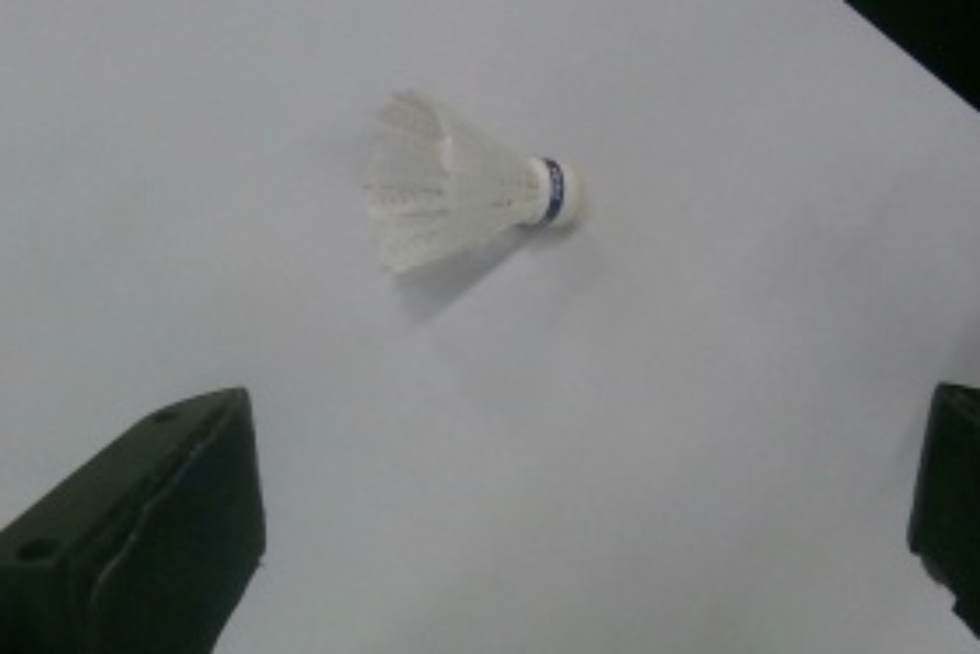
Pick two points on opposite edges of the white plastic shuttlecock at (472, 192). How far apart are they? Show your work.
Actual size ≈ 4.7 cm
Endpoints: (449, 109), (486, 240)
Size in the image = √((486 − 449)² + (240 − 109)²) = 136 px
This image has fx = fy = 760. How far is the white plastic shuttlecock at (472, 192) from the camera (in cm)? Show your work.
Distance = focal length × actual size ÷ size in the image = 760 × 4.7 ÷ 136 = 26.3 cm
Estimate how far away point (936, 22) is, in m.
0.46
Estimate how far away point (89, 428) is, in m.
0.23
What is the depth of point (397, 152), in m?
0.28
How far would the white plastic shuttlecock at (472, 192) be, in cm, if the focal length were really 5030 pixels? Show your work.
Distance = focal length × actual size ÷ size in the image = 5030 × 4.7 ÷ 136 = 173.8 cm
